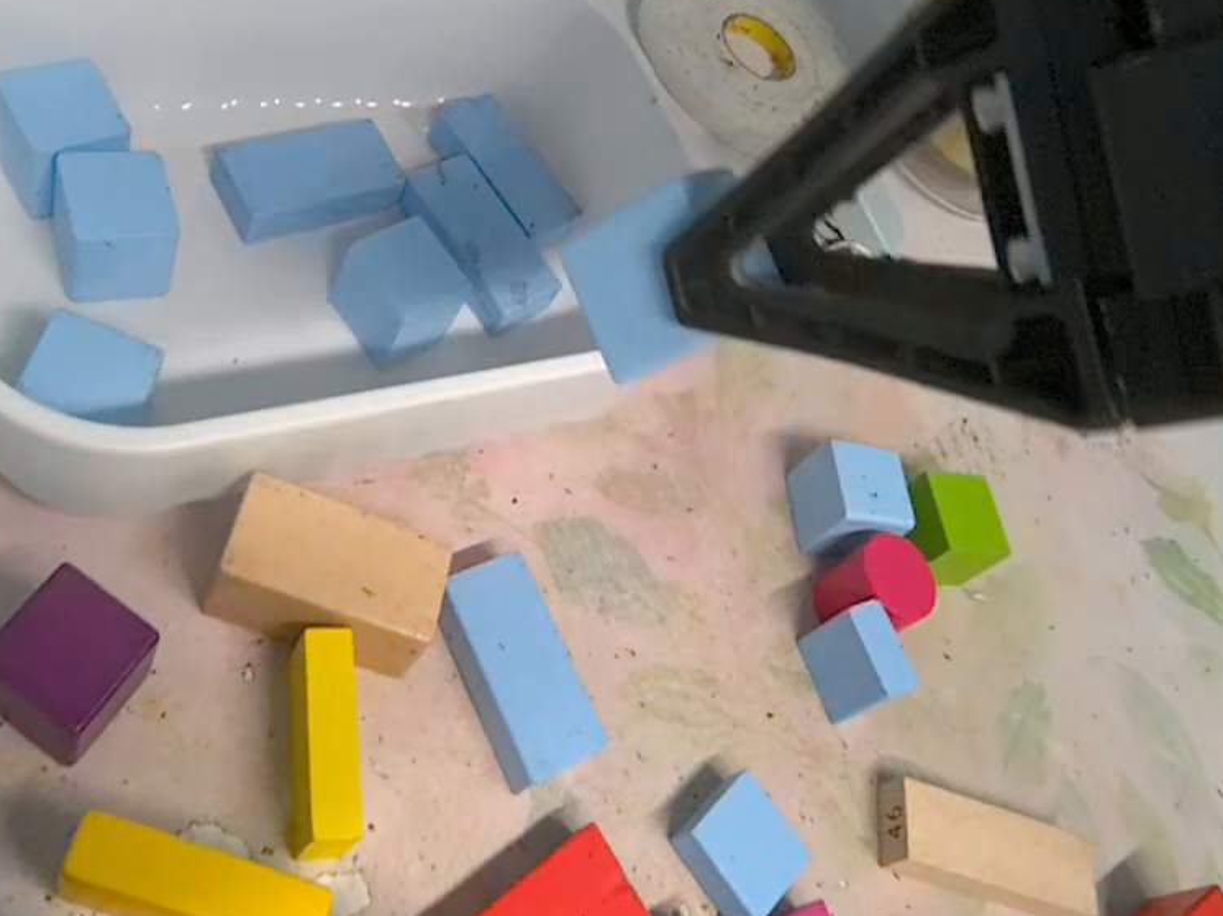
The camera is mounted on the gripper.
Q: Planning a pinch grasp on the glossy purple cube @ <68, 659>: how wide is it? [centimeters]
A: 3.2 cm
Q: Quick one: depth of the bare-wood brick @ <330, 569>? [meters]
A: 0.295 m
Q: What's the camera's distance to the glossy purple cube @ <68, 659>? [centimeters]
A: 25.8 cm
